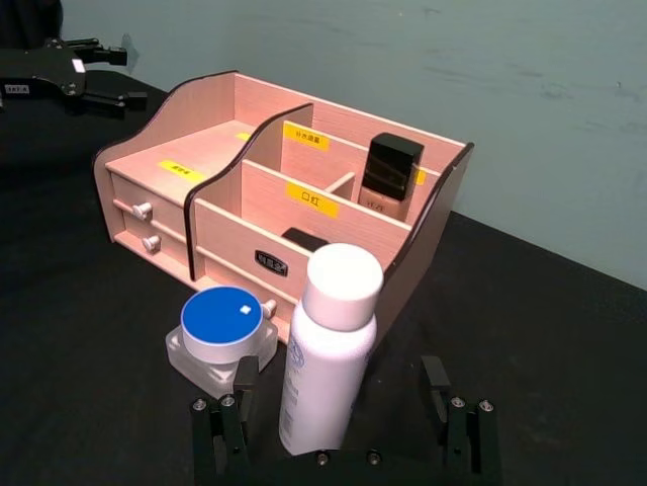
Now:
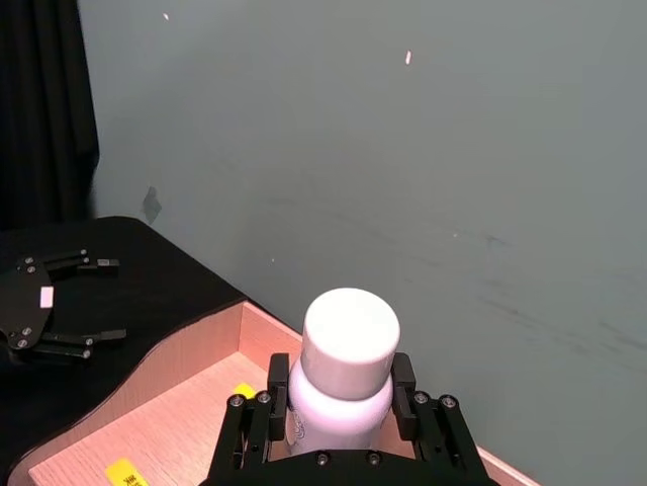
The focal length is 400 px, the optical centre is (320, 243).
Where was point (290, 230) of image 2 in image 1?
[264, 45]
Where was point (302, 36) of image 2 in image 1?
out of view
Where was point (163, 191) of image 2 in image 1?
[138, 36]
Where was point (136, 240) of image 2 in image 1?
[121, 86]
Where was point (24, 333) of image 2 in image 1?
[71, 86]
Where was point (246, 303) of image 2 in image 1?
[236, 74]
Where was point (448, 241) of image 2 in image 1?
[395, 21]
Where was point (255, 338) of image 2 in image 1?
[247, 103]
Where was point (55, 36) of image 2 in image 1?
out of view
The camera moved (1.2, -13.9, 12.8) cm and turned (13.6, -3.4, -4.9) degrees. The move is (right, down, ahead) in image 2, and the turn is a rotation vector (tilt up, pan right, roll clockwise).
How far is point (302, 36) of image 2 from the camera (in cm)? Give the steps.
In image 1: out of view, so can't triangulate
Depth ≈ 45.8 cm
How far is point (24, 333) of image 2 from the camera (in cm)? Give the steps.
In image 1: (71, 86)
Lens distortion: small
Without the rotation = (71, 86) rotated by (-13.6, 3.4, 4.9) degrees = (126, 174)
Disparity in y = 174 - 333 = -159 px
Pixels from centre = 174 - 243 = -69 px
Depth = (focal length · move down - pixels from centre · move ahead) / disparity = (400 · (-13.9) - (-69) · 12.8) / (-159) = (-5560 - (-883.2)) / (-159) = -4676.8 / (-159) = 29.4 cm
